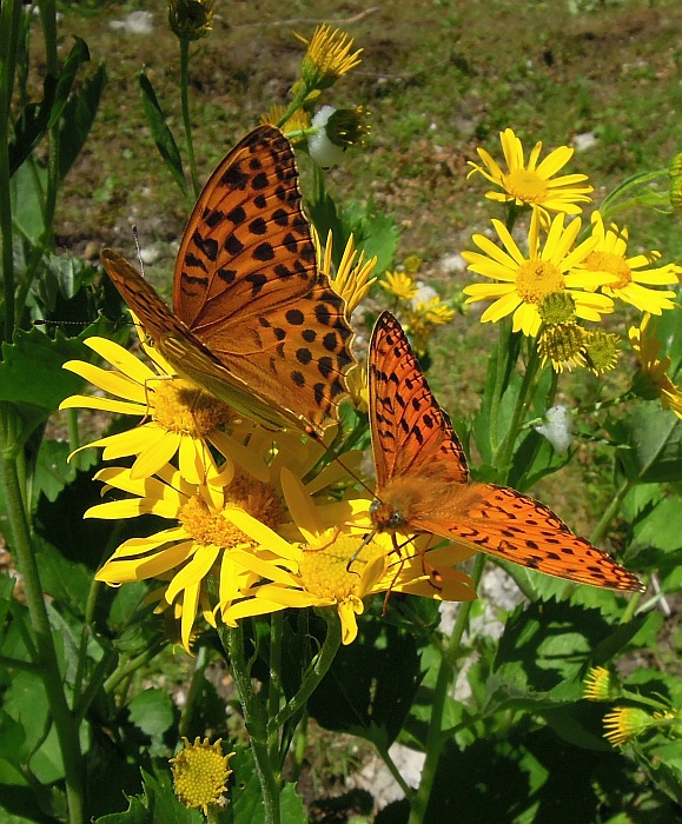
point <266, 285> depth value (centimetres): 20.4
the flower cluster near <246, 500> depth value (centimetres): 19.1
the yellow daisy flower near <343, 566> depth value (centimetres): 18.4
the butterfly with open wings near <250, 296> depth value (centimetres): 20.6
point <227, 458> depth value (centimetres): 19.1
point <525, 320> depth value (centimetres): 21.8
